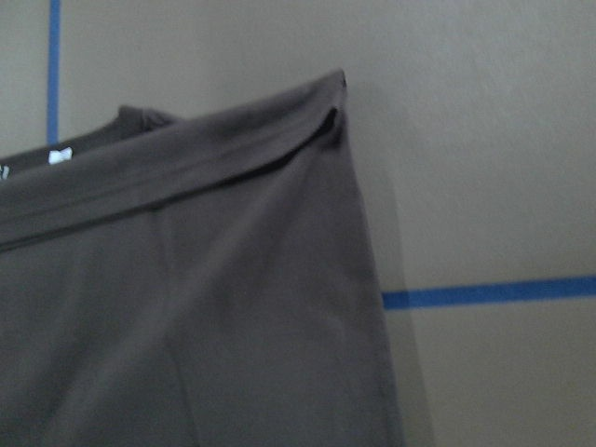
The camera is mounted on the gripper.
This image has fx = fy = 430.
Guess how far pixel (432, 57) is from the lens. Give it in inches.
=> 9.4 inches.
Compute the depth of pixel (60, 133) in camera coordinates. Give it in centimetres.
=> 30.5 centimetres.
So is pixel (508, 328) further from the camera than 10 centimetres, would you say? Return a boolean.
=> True
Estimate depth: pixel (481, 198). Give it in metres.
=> 0.222 metres.
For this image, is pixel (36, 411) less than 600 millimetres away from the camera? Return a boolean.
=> True
